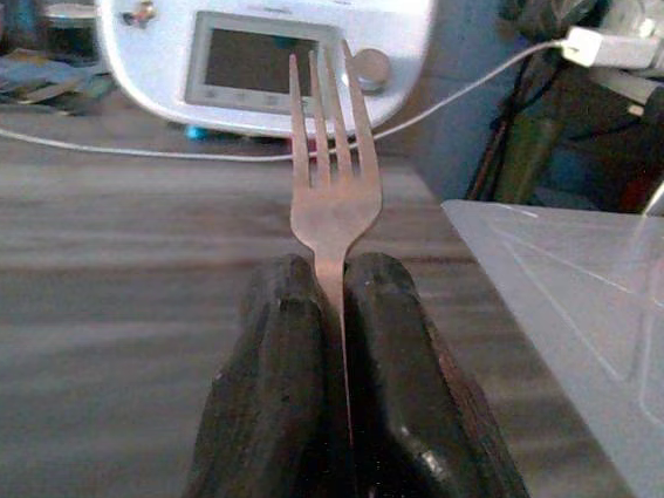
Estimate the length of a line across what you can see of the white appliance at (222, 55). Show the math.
Actual size: about 26.9 cm
Edge pixels: (104, 55), (424, 55)
Apparent size = 424 - 104 = 320 px
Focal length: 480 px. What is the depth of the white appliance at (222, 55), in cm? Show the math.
Depth = focal length * actual size / apparent size = 480 * 26.9 / 320 = 40.4 cm
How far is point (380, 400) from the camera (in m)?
0.062
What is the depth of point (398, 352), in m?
0.065
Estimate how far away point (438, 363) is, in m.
0.065
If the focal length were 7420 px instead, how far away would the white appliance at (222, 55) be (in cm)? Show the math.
Depth = focal length * actual size / apparent size = 7420 * 26.9 / 320 = 623.7 cm
